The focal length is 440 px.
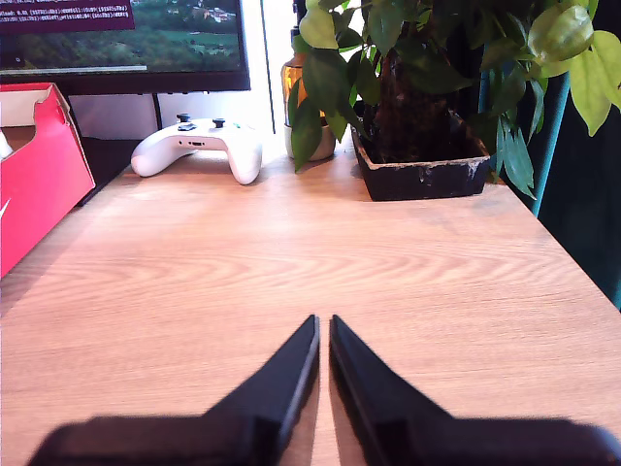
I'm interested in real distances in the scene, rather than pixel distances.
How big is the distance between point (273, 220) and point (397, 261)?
13.1 centimetres

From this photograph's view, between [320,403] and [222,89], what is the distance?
0.30m

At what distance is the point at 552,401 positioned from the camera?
0.816 ft

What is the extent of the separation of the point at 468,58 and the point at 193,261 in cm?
33.2

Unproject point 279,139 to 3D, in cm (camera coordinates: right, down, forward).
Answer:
(-5.0, -12.9, 60.6)

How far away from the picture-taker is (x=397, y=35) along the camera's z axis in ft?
1.19

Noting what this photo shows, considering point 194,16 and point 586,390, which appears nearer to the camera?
point 586,390

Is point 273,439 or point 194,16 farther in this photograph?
point 194,16

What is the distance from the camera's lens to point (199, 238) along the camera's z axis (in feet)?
1.33

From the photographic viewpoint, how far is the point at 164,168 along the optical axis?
1.769 ft

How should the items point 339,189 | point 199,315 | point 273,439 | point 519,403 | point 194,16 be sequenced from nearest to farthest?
point 273,439 → point 519,403 → point 199,315 → point 194,16 → point 339,189

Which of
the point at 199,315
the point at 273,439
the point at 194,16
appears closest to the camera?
the point at 273,439

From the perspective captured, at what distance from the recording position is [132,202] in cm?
47.1

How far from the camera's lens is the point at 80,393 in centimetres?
26.7

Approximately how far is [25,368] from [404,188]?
13.45 inches

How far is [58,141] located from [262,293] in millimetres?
252

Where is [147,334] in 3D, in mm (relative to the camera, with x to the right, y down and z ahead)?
(-117, 70, 307)

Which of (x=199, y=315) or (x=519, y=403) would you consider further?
(x=199, y=315)

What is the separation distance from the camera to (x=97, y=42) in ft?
1.35

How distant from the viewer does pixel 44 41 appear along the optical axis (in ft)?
1.37

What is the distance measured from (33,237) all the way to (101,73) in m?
0.17

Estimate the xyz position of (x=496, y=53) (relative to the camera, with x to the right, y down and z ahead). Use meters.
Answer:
(0.153, -0.153, 0.378)

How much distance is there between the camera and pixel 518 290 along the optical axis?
32.7 cm
